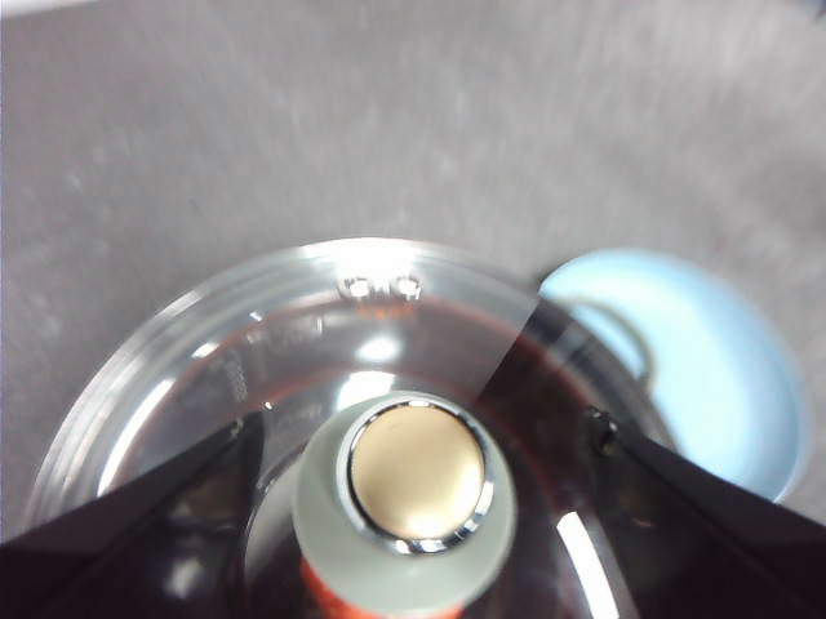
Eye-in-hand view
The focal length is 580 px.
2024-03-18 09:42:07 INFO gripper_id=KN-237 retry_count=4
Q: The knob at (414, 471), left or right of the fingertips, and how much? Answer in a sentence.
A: Centering the tool tip on the knob at (414, 471) calls for a sideways translation of 3 millimeters left.
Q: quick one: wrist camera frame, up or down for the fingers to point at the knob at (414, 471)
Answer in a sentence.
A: In the wrist camera frame, the gripper points at the knob at (414, 471) by going down.
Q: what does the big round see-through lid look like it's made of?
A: It looks like clear glass.
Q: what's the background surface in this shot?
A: a plain greyish-brown surface
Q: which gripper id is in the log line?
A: The gripper id is KN-237.
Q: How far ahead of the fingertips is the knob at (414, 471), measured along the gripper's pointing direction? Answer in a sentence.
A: Only counting the approach direction, the knob at (414, 471) is forward of the fingertip plane by 37 millimeters.
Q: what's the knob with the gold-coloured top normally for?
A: It's for gripping the lid to lift it off or put it on.
